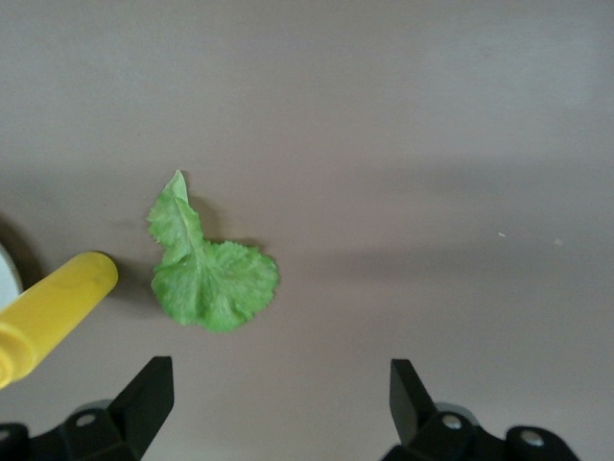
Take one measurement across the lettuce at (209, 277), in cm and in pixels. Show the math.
True span ~ 14.7 cm
Endpoints: (147, 218), (252, 317)
Apparent span = sqrt((252 - 147)**2 + (317 - 218)**2) = 144 px
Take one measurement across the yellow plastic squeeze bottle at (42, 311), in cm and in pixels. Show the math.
True span ~ 4.5 cm
Endpoints: (24, 293), (66, 335)
Apparent span = sqrt((66 - 24)**2 + (335 - 293)**2) = 59 px
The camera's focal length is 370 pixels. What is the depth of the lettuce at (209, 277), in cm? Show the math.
Distance = focal length * true span / apparent span = 370 * 14.7 / 144 = 37.8 cm
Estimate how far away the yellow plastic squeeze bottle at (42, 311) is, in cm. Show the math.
Distance = focal length * true span / apparent span = 370 * 4.5 / 59 = 28.2 cm
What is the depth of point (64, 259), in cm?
37.8
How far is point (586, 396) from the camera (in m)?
0.47
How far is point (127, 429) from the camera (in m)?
0.11
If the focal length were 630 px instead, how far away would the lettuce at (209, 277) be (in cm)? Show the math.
Distance = focal length * true span / apparent span = 630 * 14.7 / 144 = 64.3 cm
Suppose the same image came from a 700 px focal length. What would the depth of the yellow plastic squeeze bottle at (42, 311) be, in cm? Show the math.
Distance = focal length * true span / apparent span = 700 * 4.5 / 59 = 53.4 cm
